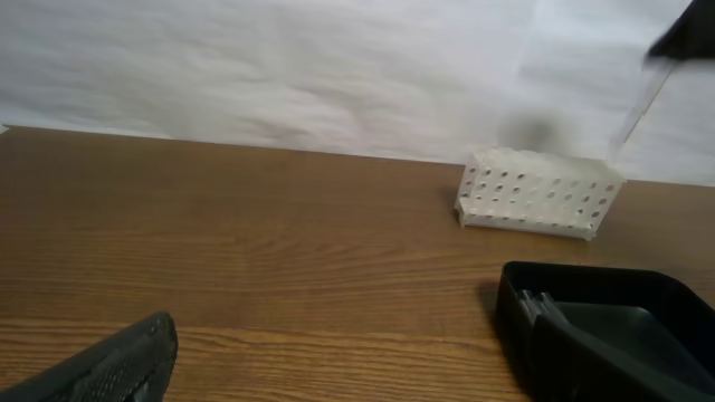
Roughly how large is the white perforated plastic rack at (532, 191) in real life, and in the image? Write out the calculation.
True size ≈ 19.0 cm
Edges: (460, 184), (611, 200)
Size in the image = √((611 − 460)² + (200 − 184)²) = 152 px
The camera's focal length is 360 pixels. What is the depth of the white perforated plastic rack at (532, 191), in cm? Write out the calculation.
Depth = focal length × true size / size in the image = 360 × 19.0 / 152 = 45.0 cm
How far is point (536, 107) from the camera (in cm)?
60.5
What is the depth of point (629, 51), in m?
0.560
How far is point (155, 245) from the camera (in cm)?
38.0
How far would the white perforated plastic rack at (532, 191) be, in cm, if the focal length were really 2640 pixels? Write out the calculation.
Depth = focal length × true size / size in the image = 2640 × 19.0 / 152 = 330.0 cm
